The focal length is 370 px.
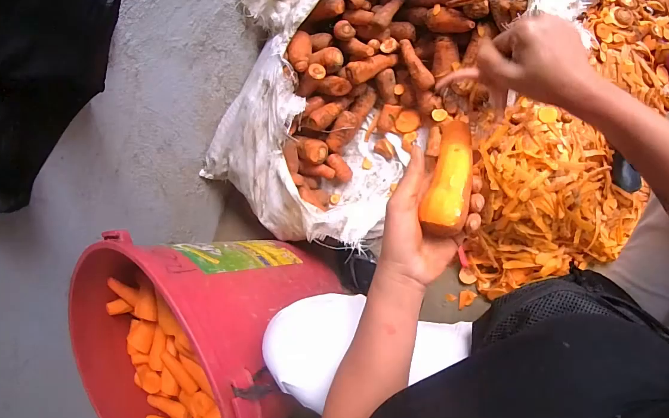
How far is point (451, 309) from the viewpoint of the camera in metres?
0.81

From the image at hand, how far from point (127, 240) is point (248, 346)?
24.0 centimetres

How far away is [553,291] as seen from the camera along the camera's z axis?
1.002ft

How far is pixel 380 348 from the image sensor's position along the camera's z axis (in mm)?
322

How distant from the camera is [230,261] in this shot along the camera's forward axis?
0.60 meters

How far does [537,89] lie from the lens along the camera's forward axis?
0.26 metres

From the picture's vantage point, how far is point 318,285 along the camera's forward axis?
779 mm

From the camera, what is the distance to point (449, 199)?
0.30 meters

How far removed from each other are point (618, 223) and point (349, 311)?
62.4 cm

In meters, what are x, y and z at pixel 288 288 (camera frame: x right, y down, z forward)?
(-0.090, 0.146, 0.672)

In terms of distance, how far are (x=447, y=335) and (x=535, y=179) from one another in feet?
1.18

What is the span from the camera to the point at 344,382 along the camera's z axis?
0.33 metres

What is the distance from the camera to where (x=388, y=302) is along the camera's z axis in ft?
1.05

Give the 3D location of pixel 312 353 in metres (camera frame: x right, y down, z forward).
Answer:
(-0.030, 0.159, 0.388)

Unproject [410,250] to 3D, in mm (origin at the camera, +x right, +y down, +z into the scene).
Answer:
(66, 37, 314)
